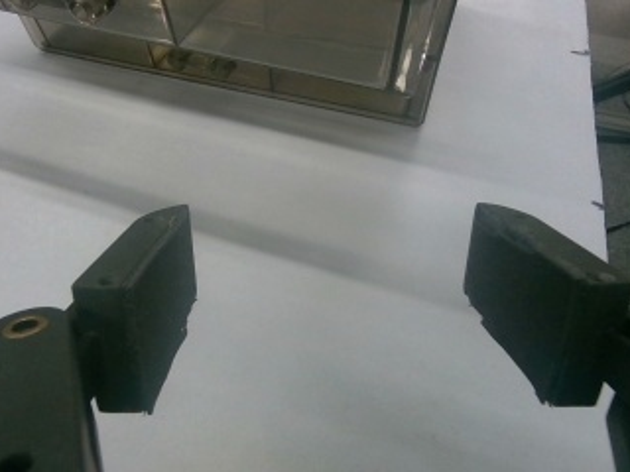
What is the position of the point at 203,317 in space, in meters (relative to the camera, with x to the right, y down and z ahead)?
(-0.043, 0.031, 0.162)

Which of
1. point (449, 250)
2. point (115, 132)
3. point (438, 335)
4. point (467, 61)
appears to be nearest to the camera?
point (438, 335)

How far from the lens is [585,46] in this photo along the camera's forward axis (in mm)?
268

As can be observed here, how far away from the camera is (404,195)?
198 mm

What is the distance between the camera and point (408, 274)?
0.175m

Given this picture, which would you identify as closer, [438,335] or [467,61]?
[438,335]

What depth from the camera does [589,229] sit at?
0.188 meters

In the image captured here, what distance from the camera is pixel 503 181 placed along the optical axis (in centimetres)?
20.4

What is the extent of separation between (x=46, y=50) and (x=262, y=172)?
0.170 metres

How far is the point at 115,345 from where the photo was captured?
0.069 meters

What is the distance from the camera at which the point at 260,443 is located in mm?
137

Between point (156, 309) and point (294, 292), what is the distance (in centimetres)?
9.5

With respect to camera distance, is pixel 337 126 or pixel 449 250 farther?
pixel 337 126

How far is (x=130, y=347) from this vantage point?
0.070m

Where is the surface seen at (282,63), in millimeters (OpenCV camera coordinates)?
(-10, -55, 135)

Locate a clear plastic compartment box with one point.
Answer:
(278, 48)

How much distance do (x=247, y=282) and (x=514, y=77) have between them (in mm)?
197

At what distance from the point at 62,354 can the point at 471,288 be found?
0.270ft
